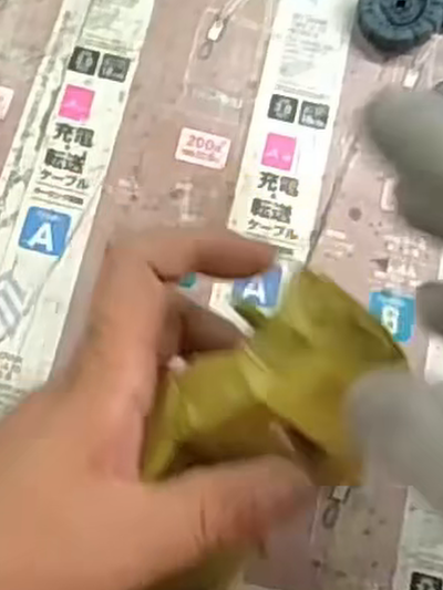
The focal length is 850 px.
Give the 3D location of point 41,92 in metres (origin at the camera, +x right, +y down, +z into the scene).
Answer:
(-0.083, -0.094, 0.380)

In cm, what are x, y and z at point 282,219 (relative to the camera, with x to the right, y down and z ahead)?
(2.7, -3.4, 37.9)

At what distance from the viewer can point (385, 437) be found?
0.212 m

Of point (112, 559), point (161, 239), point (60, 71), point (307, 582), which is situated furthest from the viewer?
point (60, 71)

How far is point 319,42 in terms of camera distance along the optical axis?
0.400m

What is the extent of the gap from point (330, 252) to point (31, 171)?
0.138 m

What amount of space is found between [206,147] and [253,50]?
56mm

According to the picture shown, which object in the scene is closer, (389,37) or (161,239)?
(161,239)

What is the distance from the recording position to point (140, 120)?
383mm

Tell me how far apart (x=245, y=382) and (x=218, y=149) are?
0.166 m

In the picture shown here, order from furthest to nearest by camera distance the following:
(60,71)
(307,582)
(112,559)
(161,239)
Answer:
(60,71)
(307,582)
(161,239)
(112,559)

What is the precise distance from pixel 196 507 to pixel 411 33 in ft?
0.824

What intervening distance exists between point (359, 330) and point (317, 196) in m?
0.135

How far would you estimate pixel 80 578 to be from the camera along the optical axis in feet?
0.749

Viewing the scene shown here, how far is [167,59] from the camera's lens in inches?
15.37

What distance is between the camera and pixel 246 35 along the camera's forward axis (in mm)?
398

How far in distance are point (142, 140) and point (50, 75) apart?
0.053m

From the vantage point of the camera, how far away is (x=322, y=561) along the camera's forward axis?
0.350 m

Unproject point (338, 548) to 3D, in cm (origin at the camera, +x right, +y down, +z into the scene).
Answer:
(4.6, 10.1, 35.2)

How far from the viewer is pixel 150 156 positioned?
380 mm

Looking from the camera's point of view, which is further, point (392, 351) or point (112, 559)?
point (392, 351)

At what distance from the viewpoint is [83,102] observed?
0.381 meters
